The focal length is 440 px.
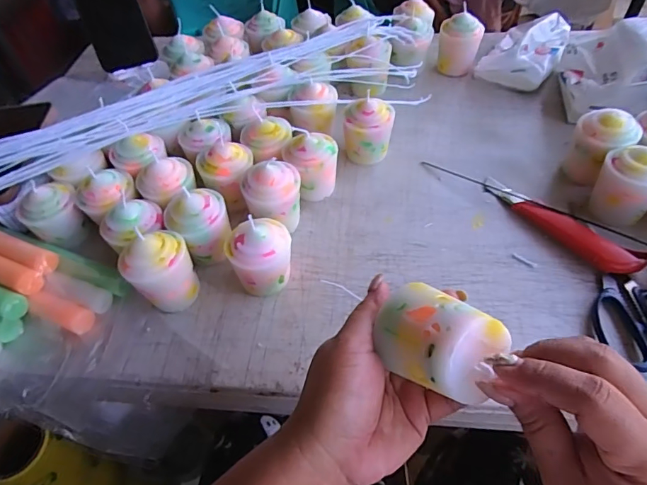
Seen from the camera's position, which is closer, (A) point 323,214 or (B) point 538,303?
(B) point 538,303

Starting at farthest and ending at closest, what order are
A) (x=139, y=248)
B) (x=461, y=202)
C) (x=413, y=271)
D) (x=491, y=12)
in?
(x=491, y=12), (x=461, y=202), (x=413, y=271), (x=139, y=248)

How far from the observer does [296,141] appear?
458 mm

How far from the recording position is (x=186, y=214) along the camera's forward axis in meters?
0.401

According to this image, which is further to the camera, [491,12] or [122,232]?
[491,12]

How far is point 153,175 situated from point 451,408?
34.3cm

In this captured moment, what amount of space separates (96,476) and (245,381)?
21.79 inches

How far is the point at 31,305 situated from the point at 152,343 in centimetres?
11.8

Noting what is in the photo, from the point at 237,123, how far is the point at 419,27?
0.281 meters

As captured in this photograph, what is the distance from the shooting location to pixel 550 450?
0.211m

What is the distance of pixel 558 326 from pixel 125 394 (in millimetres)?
379

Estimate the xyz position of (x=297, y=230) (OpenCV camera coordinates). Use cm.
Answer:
(-2.7, -1.3, 47.0)

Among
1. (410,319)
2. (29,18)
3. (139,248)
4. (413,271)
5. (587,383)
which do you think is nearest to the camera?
(587,383)

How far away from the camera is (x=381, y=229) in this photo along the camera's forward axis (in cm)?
46.4

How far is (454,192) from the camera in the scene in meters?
0.490

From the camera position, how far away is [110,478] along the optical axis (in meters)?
0.771

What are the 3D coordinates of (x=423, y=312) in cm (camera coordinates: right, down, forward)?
(5.6, 3.9, 24.7)

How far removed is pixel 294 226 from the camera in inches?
18.49

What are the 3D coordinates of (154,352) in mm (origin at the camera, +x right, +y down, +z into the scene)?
(-149, 98, 392)

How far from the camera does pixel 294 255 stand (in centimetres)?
44.7

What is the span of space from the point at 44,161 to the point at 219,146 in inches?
6.90

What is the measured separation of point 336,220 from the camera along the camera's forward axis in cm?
47.7

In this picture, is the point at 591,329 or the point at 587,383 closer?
the point at 587,383
